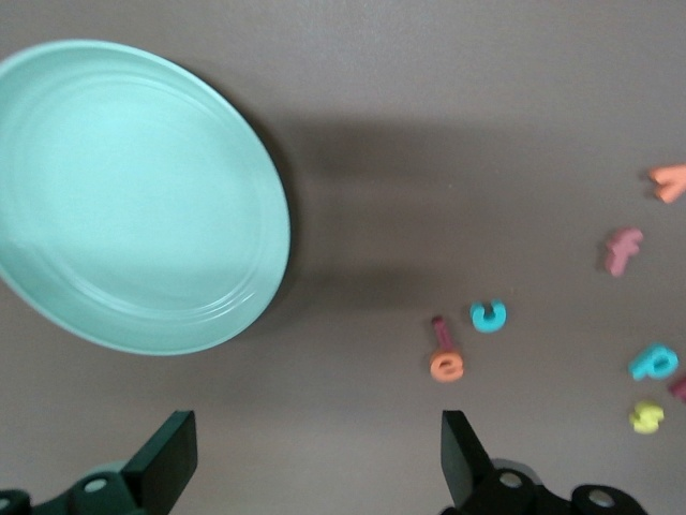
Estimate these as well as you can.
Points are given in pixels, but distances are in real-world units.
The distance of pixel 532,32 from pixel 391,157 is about 10.2 cm.
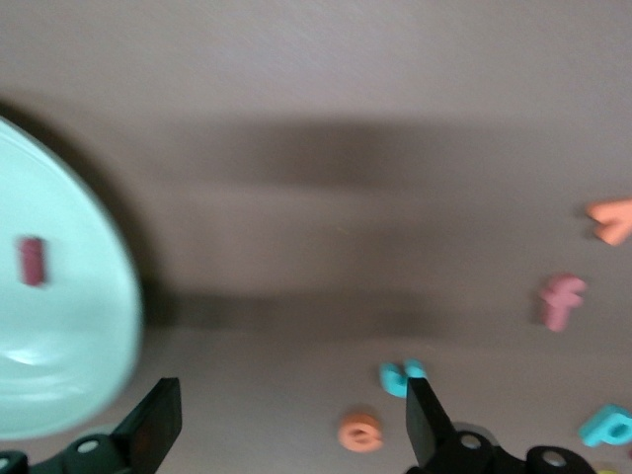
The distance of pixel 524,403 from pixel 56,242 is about 29.0 cm.
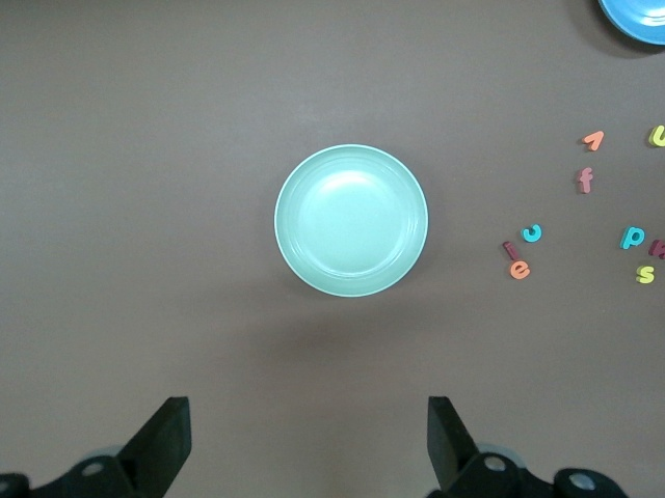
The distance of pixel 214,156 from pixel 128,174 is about 11.7 cm.
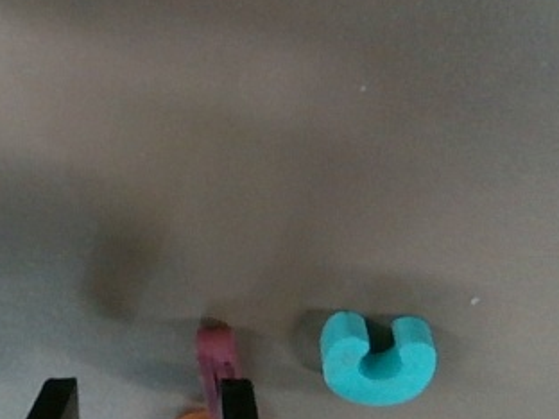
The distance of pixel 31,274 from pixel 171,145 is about 4.7 cm.
